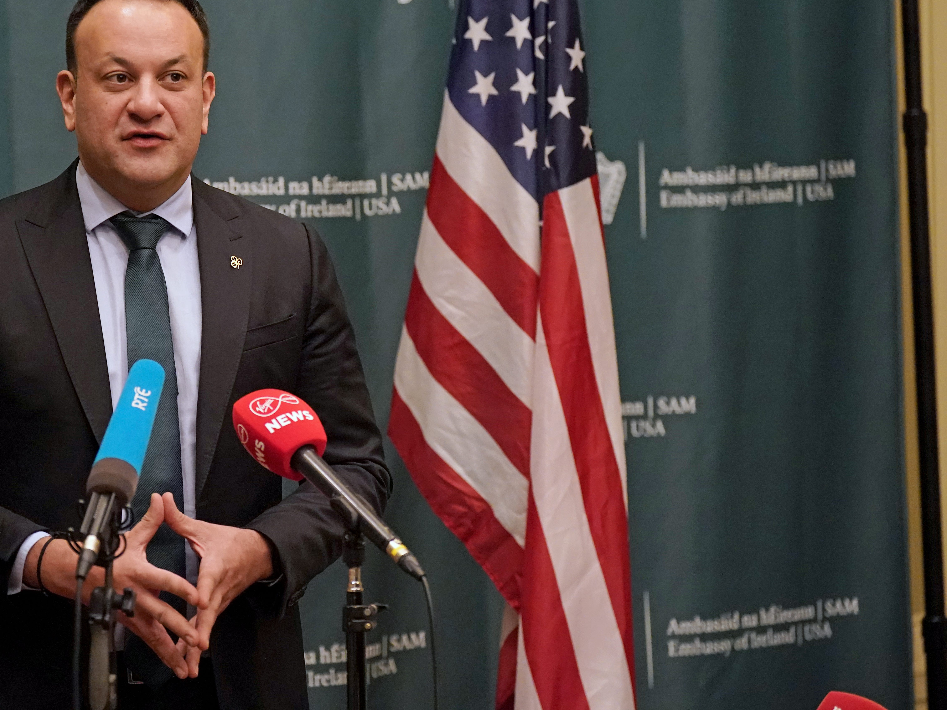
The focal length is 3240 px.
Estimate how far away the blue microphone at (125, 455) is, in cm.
314.3
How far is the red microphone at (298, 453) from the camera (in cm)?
328.1
